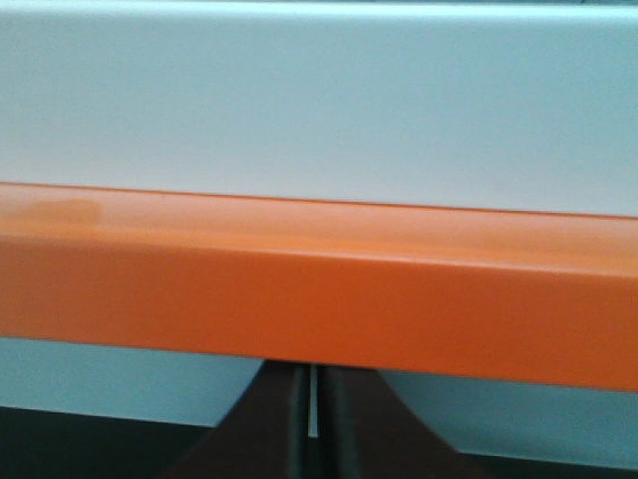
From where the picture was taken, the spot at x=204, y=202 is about 11 cm away.
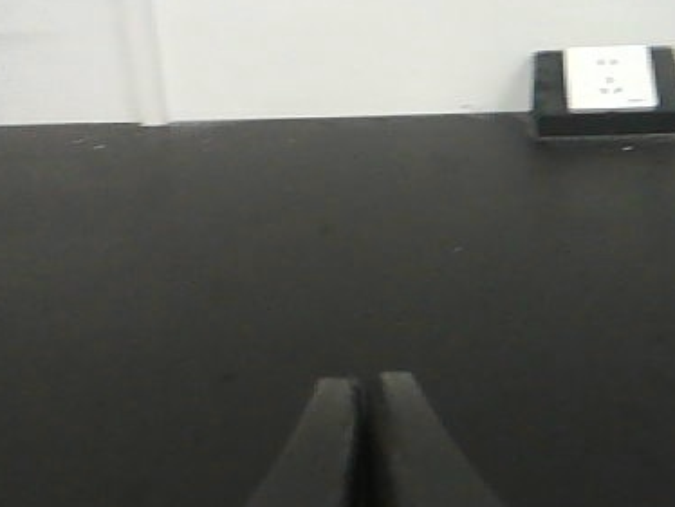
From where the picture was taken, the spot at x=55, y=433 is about 51 cm away.
